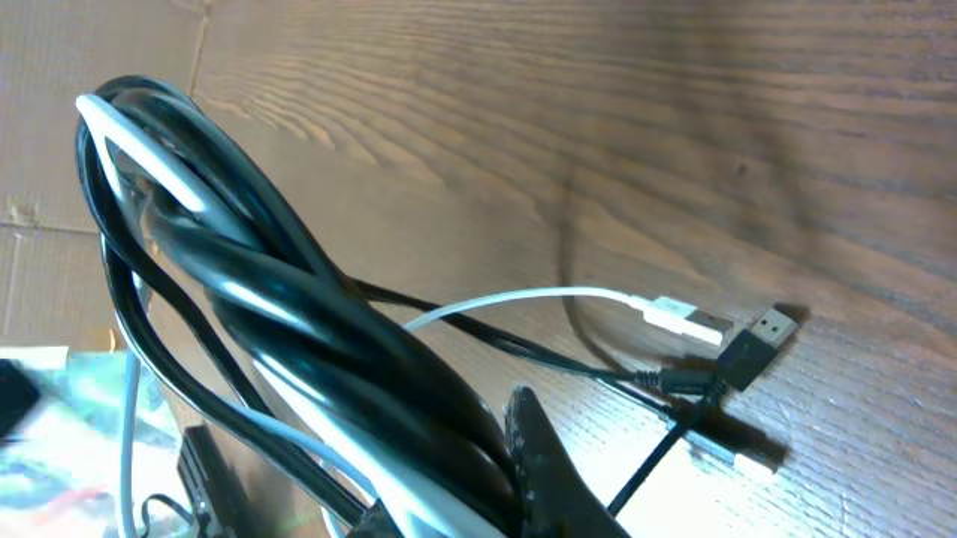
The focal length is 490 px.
The longest measurement of the black USB plug at [749, 353] is around 36 mm.
The black USB plug at [749, 353] sits 191 mm from the camera.
